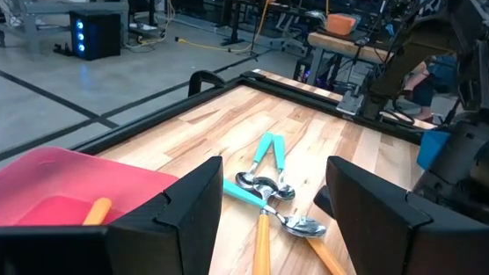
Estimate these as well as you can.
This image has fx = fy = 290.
My fingers reach the turquoise handle seen at <232, 190> once I move 3.4 centimeters left, 18.1 centimeters down and 25.5 centimeters forward.
